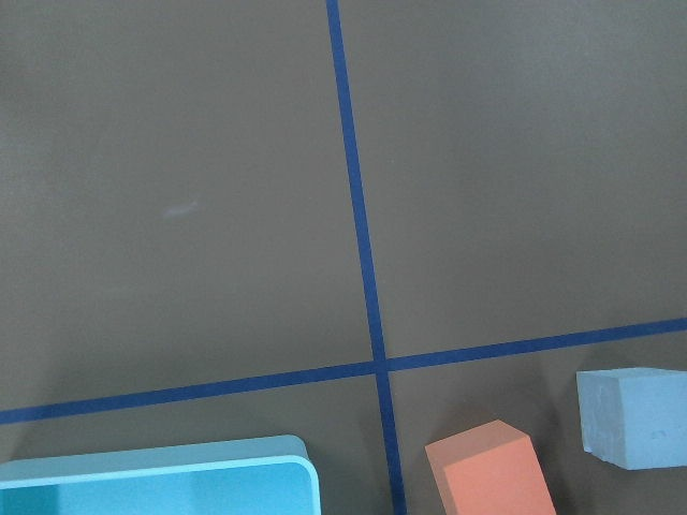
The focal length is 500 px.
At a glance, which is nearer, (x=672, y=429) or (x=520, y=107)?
(x=672, y=429)

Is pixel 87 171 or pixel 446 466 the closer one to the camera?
pixel 446 466

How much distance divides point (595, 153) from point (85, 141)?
0.424m

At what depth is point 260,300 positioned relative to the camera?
39.4 cm

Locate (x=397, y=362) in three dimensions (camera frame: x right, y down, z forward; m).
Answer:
(0.043, 0.081, 0.394)

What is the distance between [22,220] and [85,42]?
0.511ft

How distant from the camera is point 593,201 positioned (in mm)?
420

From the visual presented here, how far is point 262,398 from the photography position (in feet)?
1.261

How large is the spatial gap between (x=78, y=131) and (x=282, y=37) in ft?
0.605

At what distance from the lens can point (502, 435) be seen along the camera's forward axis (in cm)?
35.3

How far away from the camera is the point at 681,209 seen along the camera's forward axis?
424 mm

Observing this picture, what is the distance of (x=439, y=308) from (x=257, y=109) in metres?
0.221

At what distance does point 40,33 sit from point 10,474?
340mm

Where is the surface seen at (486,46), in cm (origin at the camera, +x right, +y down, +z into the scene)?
(12.4, -18.5, 43.2)

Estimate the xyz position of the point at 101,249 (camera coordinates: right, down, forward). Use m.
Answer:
(-0.190, -0.008, 0.391)

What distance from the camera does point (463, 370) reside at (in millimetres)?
396

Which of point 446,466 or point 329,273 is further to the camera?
point 329,273

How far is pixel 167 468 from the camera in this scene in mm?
306

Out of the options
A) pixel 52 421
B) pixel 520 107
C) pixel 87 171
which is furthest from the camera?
pixel 520 107

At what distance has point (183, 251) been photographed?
1.295ft

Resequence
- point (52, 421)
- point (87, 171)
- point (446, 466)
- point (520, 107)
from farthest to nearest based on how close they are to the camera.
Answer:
point (520, 107) → point (87, 171) → point (52, 421) → point (446, 466)

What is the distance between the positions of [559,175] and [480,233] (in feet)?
0.283

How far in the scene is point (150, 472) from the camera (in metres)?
0.303
